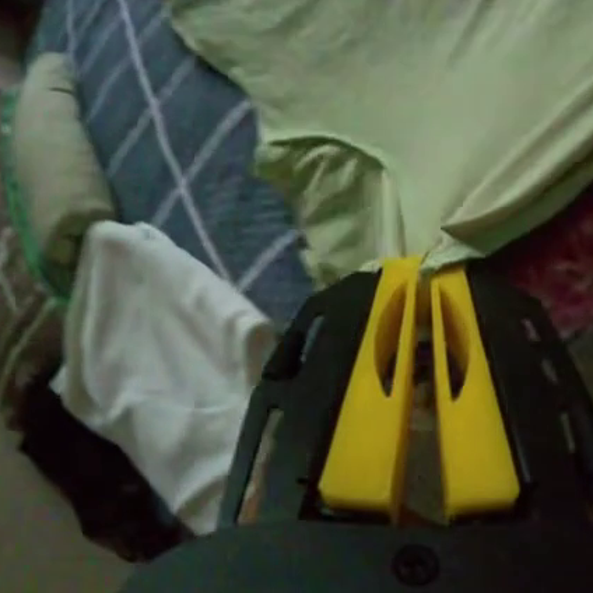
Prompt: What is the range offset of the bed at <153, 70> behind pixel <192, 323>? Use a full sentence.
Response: The extra depth of the bed at <153, 70> over pixel <192, 323> is 5.8 inches.

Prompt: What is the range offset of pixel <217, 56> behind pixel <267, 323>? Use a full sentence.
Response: The extra depth of pixel <217, 56> over pixel <267, 323> is 3.8 inches.

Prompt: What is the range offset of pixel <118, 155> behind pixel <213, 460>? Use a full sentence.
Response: The extra depth of pixel <118, 155> over pixel <213, 460> is 8.9 inches.

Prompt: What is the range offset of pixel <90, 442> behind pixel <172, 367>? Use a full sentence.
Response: The extra depth of pixel <90, 442> over pixel <172, 367> is 4.1 inches.

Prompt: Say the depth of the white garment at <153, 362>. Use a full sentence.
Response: Seen from the camera, the white garment at <153, 362> lies at a depth of 20.6 inches.

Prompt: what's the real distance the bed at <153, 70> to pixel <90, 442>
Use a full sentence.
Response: Between the bed at <153, 70> and pixel <90, 442>, the distance is 24.7 inches.

